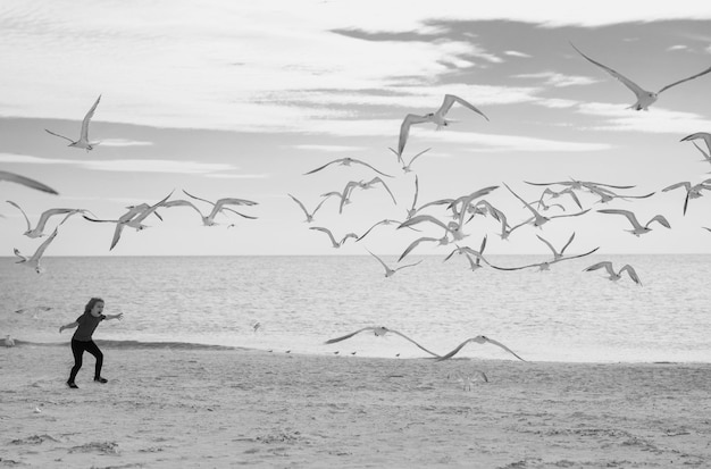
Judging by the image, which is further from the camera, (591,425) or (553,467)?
(591,425)

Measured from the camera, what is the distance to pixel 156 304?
6894 centimetres

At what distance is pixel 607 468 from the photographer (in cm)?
1125

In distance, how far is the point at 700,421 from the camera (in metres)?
14.9

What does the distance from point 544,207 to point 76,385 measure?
11860 millimetres

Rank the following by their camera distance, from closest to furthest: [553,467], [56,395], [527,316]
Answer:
1. [553,467]
2. [56,395]
3. [527,316]

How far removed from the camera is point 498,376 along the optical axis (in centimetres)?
2133

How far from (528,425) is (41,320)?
132ft

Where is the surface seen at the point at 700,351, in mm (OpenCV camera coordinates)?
(13629, 4625, 35250)

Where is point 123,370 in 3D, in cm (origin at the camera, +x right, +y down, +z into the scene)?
(-545, 320, 2092)

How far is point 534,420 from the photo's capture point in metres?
14.7

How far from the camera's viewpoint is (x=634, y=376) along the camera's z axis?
21562mm

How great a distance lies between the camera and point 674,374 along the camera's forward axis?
21.9 m

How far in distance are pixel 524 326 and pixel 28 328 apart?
26.3 m

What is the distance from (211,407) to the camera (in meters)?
15.5

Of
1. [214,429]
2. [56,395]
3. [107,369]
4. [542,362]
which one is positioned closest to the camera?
[214,429]

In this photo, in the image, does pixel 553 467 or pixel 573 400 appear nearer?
pixel 553 467

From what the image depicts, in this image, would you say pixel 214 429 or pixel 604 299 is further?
pixel 604 299

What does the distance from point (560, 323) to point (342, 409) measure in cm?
3791

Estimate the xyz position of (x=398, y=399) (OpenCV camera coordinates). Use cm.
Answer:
(82, 319, 1727)

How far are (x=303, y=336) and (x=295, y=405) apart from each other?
25.7m

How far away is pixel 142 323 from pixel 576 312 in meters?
28.2

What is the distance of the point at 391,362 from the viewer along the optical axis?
79.7 ft
